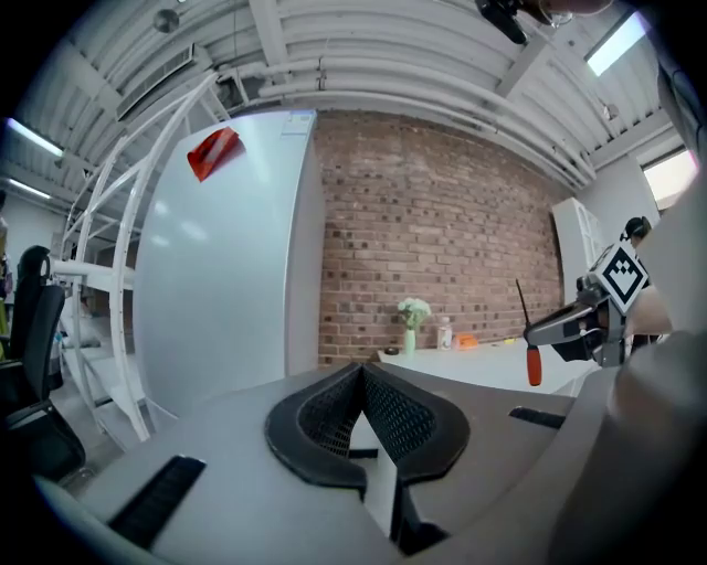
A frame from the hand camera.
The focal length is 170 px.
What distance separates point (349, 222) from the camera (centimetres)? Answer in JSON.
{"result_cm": 93.0}
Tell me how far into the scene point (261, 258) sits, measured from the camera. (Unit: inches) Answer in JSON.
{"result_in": 11.4}
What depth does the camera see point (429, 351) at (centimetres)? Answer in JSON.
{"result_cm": 82.5}
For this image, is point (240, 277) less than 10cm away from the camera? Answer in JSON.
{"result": false}
